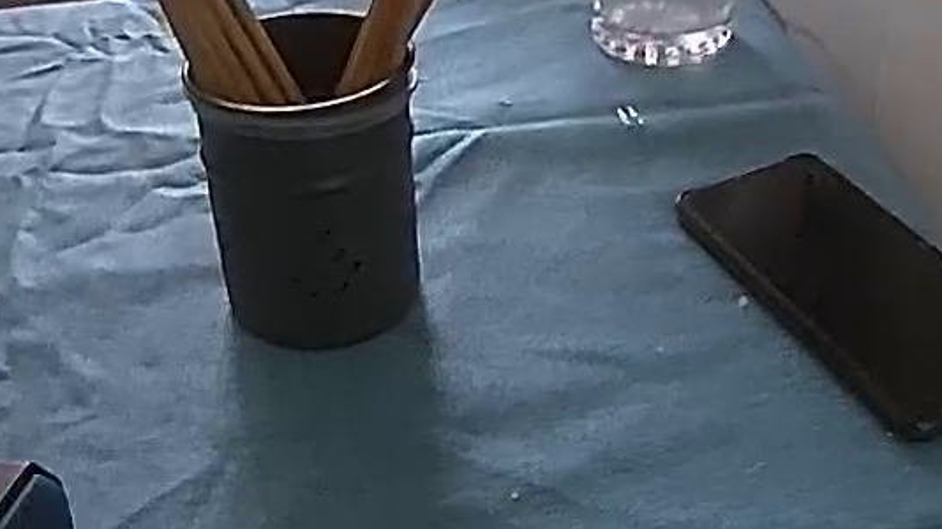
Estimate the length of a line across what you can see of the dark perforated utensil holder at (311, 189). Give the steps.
Physical size ≈ 12.5 cm
Edges: (298, 12), (309, 347)
Size in pixels = √((309 − 298)² + (347 − 12)²) = 335 px
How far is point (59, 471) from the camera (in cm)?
33.0
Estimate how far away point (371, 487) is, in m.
0.331
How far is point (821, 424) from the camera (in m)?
0.353
